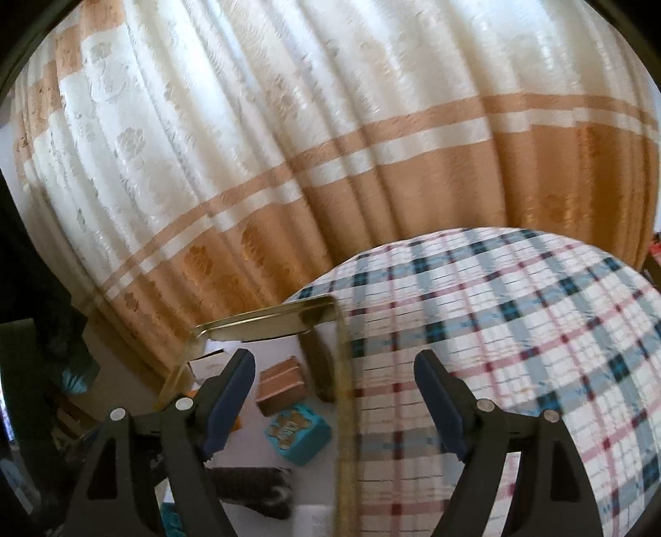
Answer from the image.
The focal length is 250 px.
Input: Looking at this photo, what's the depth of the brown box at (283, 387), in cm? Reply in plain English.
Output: Maybe 18.4 centimeters.
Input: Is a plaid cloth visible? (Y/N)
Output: Y
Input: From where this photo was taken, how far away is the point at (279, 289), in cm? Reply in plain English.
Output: 52.5 centimeters from the camera.
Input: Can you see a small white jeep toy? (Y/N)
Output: N
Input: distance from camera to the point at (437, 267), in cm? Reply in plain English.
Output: That's 29.9 centimeters.
